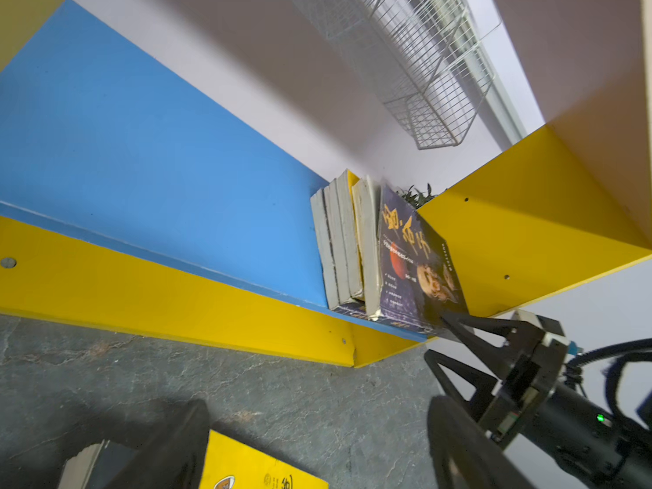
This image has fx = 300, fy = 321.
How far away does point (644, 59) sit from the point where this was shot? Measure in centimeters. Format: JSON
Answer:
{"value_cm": 14.3}
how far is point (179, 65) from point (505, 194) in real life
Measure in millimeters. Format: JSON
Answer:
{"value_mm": 522}
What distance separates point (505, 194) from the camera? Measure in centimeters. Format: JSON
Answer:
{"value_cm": 43.2}
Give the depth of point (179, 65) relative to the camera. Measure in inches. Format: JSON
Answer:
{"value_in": 18.0}
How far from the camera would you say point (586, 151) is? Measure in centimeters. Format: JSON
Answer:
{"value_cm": 33.0}
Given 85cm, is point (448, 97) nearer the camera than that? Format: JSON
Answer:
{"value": true}
